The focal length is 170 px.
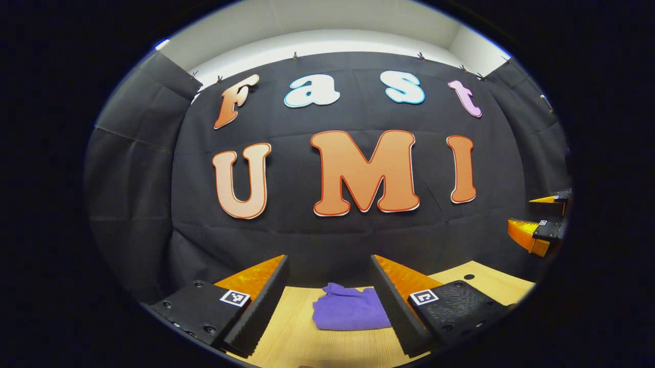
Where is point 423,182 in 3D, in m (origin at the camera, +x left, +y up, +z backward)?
(-0.292, 0.018, -0.434)

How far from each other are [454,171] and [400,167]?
0.695 feet

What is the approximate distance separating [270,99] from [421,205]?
65.3 centimetres

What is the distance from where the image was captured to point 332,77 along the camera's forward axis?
476 mm

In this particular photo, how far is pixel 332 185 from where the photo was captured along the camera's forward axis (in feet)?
1.49

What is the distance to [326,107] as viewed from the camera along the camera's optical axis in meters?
0.47

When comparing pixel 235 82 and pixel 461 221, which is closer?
pixel 461 221

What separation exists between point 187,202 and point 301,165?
0.53 meters

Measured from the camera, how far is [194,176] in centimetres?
50.7

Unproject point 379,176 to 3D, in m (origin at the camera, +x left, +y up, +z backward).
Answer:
(-0.146, 0.036, -0.441)

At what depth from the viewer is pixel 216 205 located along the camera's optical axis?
19.33 inches

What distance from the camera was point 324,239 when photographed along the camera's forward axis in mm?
459

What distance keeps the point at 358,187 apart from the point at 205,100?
2.889ft

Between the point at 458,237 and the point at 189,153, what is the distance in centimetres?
115.2

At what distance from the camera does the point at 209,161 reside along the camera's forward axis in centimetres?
50.9

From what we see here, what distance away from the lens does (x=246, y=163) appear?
0.49 m

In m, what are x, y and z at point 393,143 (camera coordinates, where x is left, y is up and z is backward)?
(-0.193, 0.145, -0.436)

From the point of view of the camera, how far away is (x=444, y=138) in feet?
1.38

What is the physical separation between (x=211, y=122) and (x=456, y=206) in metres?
1.02

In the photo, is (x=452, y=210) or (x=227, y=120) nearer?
(x=452, y=210)

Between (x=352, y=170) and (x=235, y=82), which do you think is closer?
(x=352, y=170)
